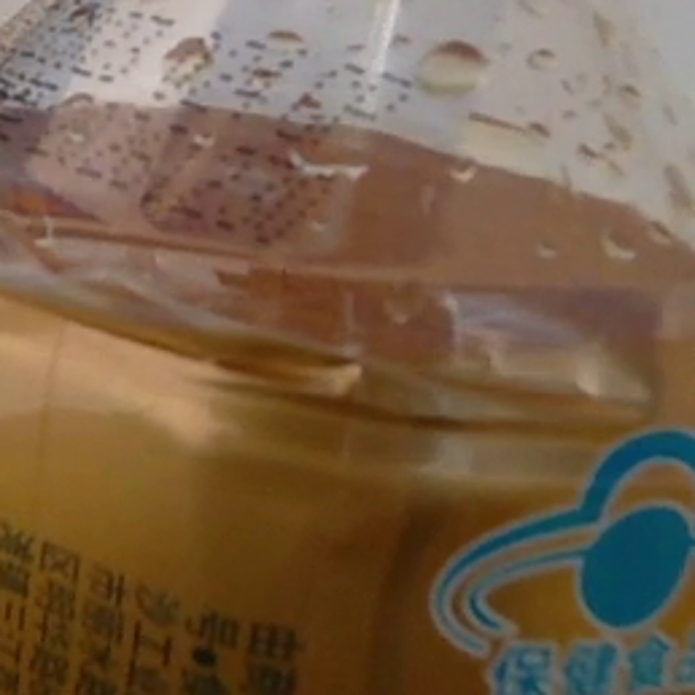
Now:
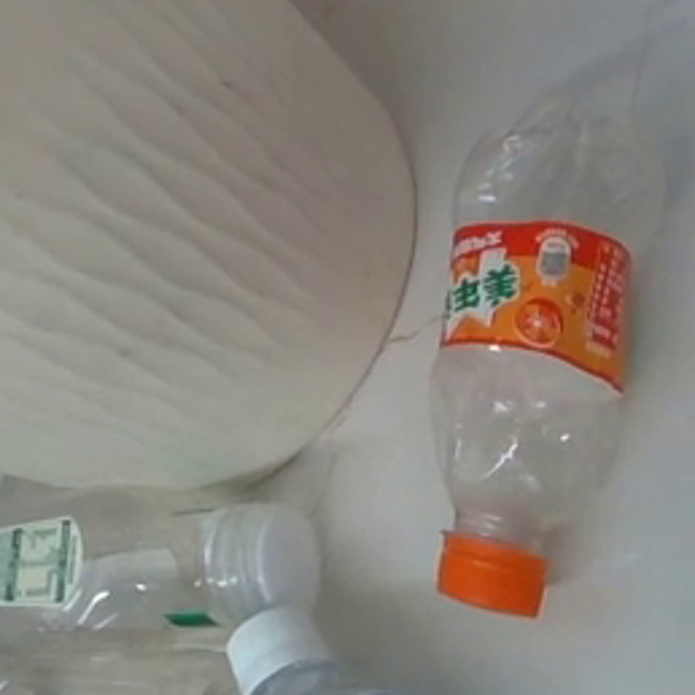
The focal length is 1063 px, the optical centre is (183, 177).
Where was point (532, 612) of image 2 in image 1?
out of view
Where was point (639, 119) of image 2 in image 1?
hidden
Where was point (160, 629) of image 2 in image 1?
out of view
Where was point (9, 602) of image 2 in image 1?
out of view
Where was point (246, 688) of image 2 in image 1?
out of view
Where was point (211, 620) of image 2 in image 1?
out of view
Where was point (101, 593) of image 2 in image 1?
out of view
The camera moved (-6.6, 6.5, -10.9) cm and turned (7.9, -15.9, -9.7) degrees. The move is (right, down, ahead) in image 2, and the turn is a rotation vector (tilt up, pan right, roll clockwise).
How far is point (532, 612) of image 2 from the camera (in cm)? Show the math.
Match in image 1: out of view, so can't triangulate
Depth ≈ 30.2 cm
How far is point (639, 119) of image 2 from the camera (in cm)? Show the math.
Match in image 1: hidden, so can't triangulate
Depth ≈ 37.5 cm
